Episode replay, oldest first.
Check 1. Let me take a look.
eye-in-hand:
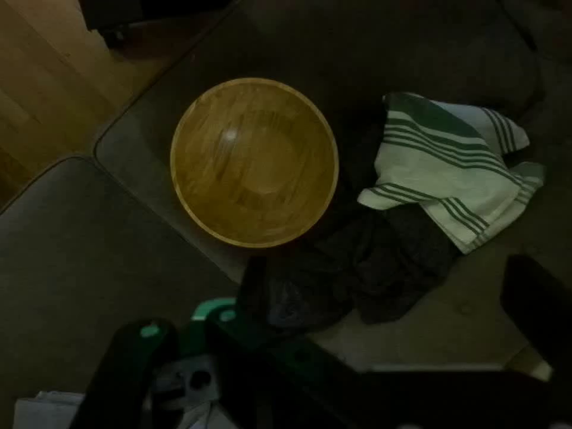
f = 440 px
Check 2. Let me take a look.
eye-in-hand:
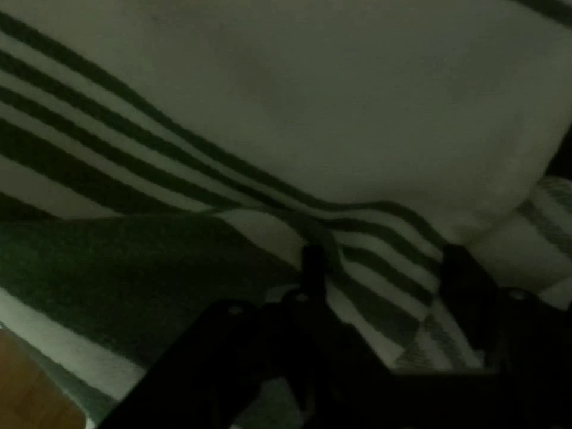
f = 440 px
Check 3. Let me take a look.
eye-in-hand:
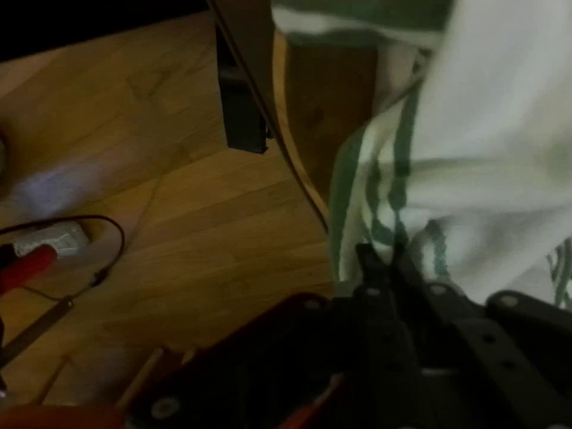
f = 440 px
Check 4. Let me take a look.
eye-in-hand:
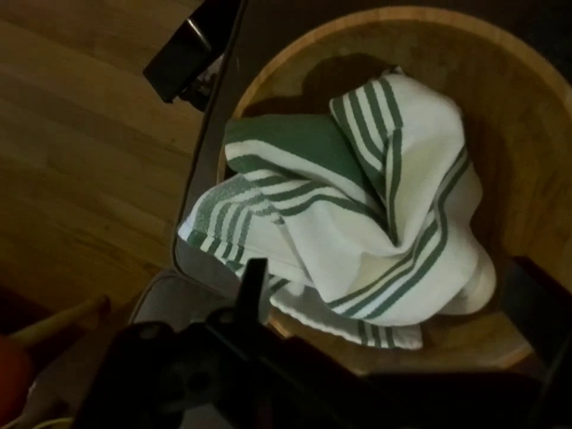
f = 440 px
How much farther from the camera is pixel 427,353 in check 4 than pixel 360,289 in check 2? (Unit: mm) 208 mm
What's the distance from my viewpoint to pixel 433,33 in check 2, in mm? approximately 135 mm
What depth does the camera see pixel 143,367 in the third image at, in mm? approximately 1591 mm
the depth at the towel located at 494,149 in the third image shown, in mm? approximately 153 mm
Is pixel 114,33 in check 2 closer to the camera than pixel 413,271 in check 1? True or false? true
